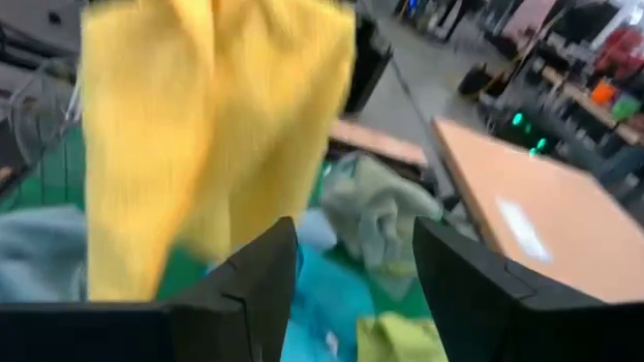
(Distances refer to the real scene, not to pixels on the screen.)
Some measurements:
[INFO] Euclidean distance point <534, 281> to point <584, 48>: 16 ft
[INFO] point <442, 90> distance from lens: 14 ft
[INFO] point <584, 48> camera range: 12 ft
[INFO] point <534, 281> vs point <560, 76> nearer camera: Point <534, 281>
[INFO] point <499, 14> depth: 15 ft
